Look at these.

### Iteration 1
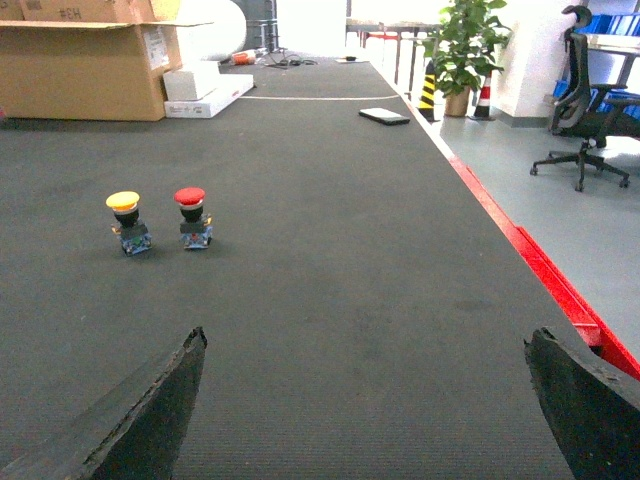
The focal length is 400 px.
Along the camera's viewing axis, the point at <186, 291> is 477 mm out.
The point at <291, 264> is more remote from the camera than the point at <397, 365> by 146 mm.
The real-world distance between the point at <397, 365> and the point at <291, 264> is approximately 206 mm.
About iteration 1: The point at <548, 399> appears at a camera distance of 94 mm.

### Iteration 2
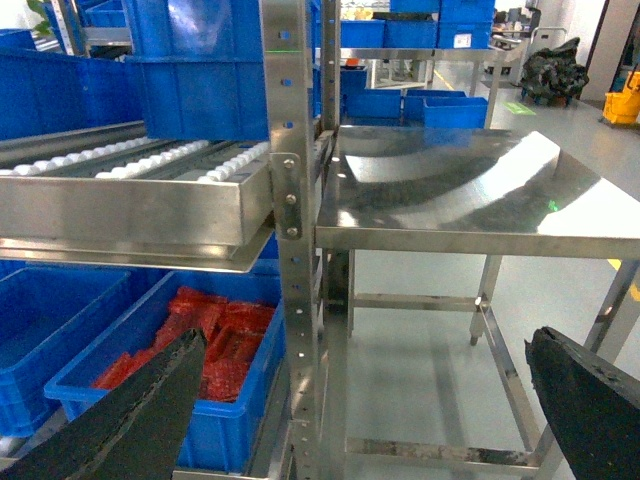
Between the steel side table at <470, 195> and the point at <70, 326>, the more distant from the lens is the point at <70, 326>.
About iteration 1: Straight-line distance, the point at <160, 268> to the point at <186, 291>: 66 mm.
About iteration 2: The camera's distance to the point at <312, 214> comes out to 577 mm.
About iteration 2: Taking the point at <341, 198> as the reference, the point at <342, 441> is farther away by 233 mm.
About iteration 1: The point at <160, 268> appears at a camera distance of 516 mm.
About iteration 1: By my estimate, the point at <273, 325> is 428 mm from the camera.
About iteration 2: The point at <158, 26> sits 802 mm from the camera.
